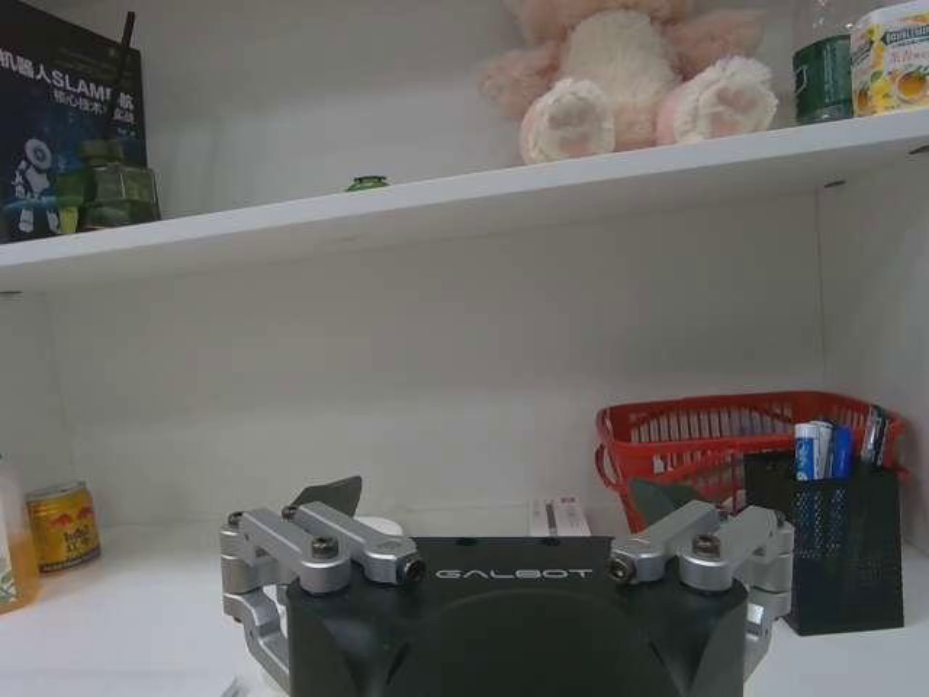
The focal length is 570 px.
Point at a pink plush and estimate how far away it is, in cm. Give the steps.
Position in the image: (614, 76)
Opposite edges: (484, 81), (770, 81)
Size in the image = 770 − 484 = 286 px
Actual size ≈ 23.6 cm
Depth = focal length × actual size / size in the image = 570 × 23.6 / 286 = 47.0 cm
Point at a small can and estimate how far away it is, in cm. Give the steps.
Position in the image: (63, 519)
Opposite edges: (56, 485), (72, 566)
Size in the image = √((72 − 56)² + (566 − 485)²) = 83 px
Actual size ≈ 9.3 cm
Depth = focal length × actual size / size in the image = 570 × 9.3 / 83 = 63.9 cm
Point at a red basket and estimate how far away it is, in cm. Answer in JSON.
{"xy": [691, 442], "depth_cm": 46.7}
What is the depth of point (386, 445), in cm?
70.7
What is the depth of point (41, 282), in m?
0.633
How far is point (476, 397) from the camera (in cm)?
68.2
